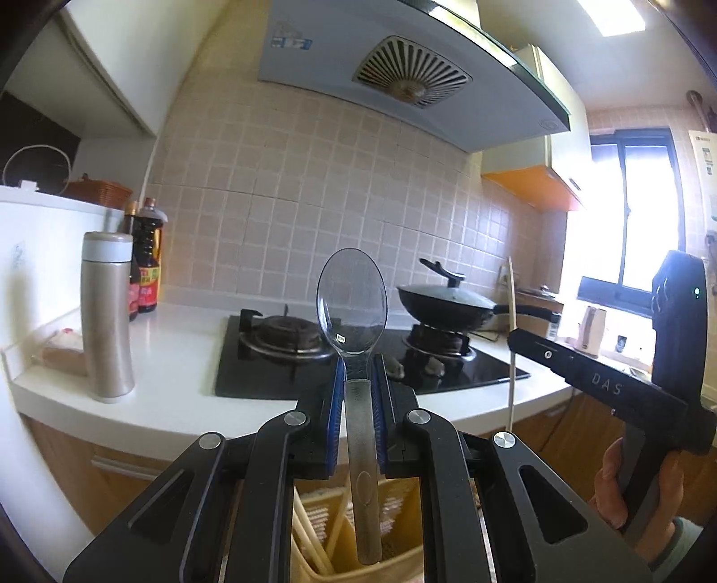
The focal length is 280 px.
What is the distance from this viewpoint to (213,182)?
2.283 feet

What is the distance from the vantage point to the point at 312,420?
7.9 cm

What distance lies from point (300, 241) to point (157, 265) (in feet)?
1.446

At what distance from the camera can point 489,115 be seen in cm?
69.9

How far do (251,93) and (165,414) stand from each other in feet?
2.981

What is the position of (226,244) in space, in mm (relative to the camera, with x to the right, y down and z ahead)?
(-395, -160, 752)

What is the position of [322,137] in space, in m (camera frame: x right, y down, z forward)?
(-0.116, -0.525, 0.790)

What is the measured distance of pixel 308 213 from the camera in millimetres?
829

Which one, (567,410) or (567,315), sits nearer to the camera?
(567,410)

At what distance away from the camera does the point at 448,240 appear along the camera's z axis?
3.449 ft

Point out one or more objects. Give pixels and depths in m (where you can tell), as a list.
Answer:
- stove (310, 367): 0.489 m
- thermos (108, 314)
- utensil basket (323, 529)
- clear plastic spoon (354, 323)

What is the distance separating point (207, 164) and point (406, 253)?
2.446 ft

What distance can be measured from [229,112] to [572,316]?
193.2cm

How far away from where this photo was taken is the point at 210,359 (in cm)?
42.5

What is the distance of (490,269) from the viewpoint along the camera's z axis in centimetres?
117.4

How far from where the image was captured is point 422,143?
92.6 cm

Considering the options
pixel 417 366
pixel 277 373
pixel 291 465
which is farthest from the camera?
pixel 417 366

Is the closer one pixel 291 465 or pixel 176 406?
pixel 291 465
